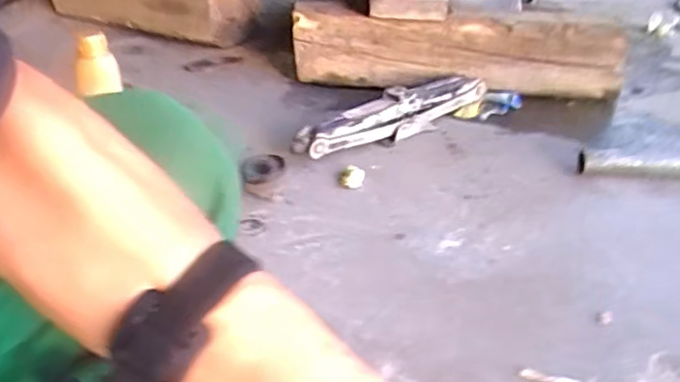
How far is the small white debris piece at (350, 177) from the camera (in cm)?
97.2
